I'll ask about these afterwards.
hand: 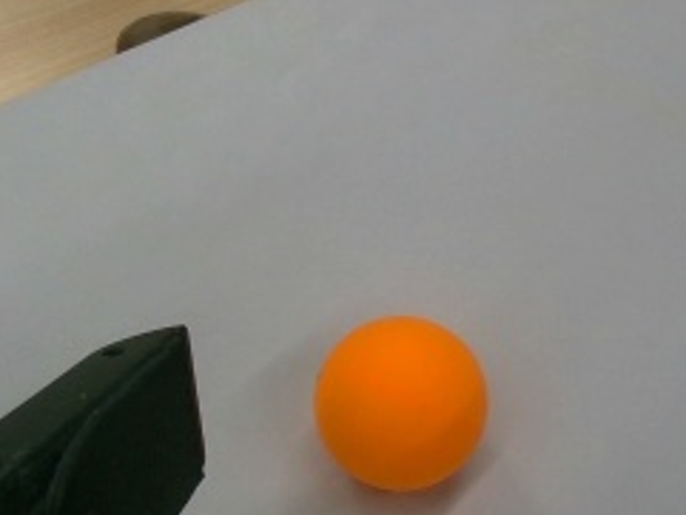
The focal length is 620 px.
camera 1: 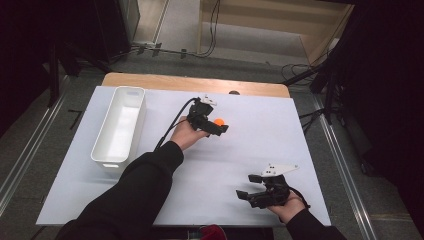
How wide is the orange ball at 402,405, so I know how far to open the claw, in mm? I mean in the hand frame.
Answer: 39
